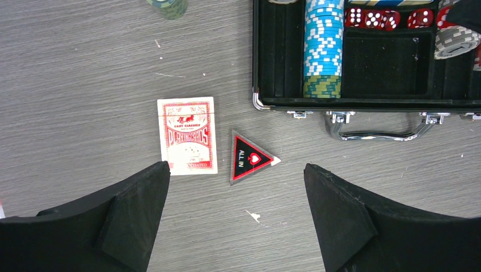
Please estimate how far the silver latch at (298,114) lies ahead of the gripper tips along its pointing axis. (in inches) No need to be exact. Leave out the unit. 4
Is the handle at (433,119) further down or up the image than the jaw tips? up
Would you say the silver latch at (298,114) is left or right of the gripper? right
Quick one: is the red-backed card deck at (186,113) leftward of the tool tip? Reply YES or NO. YES
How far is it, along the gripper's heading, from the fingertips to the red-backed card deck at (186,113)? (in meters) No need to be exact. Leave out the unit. 0.12
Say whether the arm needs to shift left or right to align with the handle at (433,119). right
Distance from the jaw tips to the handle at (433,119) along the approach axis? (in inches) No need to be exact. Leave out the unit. 4
